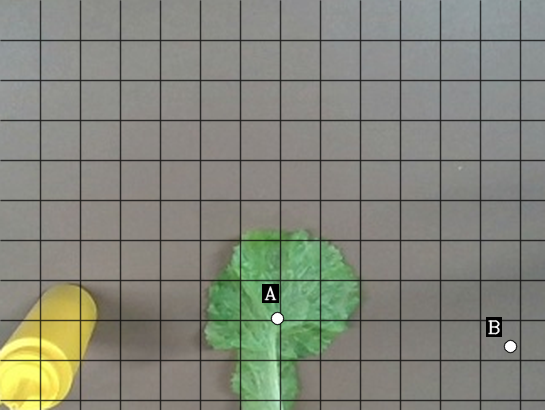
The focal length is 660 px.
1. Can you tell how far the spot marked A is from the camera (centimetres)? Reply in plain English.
50.4cm, roughly.
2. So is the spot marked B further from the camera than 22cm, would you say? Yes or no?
yes
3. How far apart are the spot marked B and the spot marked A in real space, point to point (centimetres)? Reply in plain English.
Close to 20.3cm.
